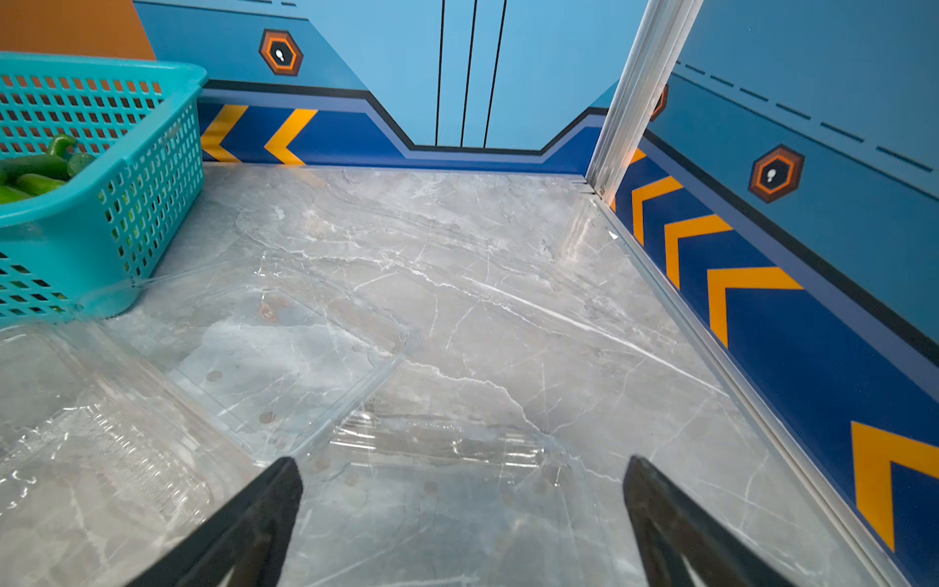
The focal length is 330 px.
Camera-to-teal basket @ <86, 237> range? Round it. approx. 20 cm
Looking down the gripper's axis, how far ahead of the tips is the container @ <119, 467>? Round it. approx. 6 cm
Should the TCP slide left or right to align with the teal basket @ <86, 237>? left
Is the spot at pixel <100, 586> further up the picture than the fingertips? no
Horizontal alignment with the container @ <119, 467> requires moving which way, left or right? left
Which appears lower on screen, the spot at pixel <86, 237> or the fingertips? the fingertips
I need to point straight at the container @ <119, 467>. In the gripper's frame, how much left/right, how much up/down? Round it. left: 19 cm, down: 8 cm
